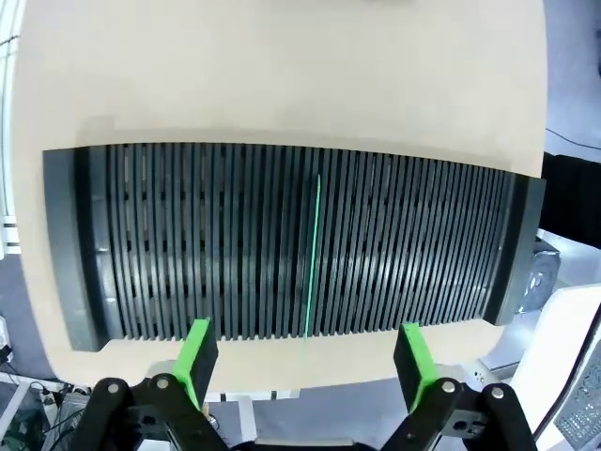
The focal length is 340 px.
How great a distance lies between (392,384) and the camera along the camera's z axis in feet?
5.266

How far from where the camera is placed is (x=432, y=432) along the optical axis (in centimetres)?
7.4

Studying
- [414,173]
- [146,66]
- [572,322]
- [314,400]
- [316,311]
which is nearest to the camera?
[146,66]

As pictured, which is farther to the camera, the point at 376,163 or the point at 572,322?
the point at 572,322

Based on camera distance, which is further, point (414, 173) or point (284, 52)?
point (414, 173)

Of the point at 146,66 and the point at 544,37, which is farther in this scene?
the point at 544,37

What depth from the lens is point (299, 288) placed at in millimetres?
302

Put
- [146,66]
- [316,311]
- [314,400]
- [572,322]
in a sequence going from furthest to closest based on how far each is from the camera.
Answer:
[314,400] > [572,322] > [316,311] > [146,66]

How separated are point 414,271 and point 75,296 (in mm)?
314

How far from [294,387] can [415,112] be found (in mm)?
323

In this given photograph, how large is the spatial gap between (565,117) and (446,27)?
5.668ft

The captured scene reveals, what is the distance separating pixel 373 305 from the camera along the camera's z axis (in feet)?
1.050

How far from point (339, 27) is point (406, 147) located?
0.430 ft

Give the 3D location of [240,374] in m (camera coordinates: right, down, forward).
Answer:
(-0.065, 0.151, 0.337)

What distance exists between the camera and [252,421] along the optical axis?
4.269 feet

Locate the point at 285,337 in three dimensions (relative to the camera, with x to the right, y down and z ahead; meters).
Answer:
(-0.015, 0.100, 0.314)

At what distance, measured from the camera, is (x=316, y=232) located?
28.8 centimetres

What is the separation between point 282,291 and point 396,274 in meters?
0.112

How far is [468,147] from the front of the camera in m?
0.321

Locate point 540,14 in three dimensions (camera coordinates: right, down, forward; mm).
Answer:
(314, -289, 288)

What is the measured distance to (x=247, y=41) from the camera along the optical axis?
9.85 inches

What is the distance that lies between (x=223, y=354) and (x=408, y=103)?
0.312 m

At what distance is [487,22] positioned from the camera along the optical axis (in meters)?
0.282
